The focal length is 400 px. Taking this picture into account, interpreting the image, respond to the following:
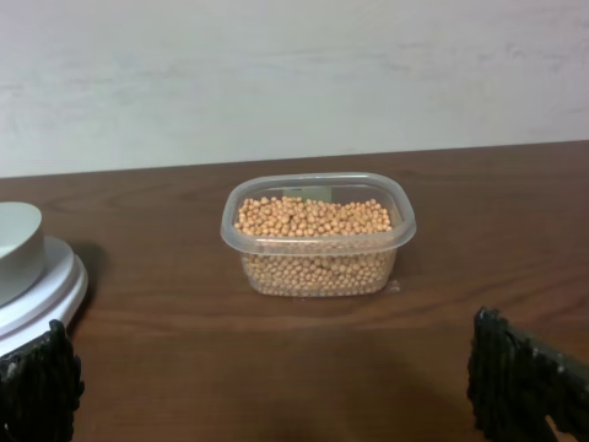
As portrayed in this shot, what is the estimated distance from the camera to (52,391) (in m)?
0.083

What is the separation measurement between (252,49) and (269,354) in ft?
1.352

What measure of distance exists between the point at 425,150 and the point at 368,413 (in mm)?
450

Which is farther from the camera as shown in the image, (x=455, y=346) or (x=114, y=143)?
(x=114, y=143)

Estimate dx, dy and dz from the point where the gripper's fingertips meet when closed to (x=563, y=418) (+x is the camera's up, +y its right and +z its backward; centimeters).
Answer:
(0.4, 4.9, 3.0)

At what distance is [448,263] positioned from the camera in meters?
0.387

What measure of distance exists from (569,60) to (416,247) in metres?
0.373

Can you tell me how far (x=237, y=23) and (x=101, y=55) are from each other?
19.8 cm

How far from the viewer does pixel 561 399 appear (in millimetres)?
67

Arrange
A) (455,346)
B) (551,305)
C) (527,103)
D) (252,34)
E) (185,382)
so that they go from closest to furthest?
1. (185,382)
2. (455,346)
3. (551,305)
4. (252,34)
5. (527,103)

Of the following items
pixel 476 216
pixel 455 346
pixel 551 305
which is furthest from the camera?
pixel 476 216

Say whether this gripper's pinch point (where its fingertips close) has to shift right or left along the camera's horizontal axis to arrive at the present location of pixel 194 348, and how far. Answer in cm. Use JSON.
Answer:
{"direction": "left", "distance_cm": 7.2}

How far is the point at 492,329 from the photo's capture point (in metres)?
0.087

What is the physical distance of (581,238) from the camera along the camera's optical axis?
1.344 ft

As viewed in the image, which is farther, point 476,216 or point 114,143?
point 114,143

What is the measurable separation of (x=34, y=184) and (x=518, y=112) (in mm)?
733

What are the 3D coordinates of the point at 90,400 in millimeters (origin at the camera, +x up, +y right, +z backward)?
(-128, -145, -272)

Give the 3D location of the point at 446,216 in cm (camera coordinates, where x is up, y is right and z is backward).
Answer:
(0.5, 16.8, -45.6)

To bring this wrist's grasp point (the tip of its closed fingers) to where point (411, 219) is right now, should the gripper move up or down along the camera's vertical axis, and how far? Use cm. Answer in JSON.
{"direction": "up", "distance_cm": 3.6}

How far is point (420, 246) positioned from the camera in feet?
1.349

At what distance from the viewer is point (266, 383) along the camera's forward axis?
0.924 ft

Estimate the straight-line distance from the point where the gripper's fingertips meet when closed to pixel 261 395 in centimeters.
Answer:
19.9

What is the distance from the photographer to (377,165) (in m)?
0.580

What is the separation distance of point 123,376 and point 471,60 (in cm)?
56.3

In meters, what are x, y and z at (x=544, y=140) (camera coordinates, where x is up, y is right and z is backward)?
(0.119, 0.368, -0.615)

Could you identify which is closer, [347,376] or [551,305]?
[347,376]

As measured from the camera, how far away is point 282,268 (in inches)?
12.86
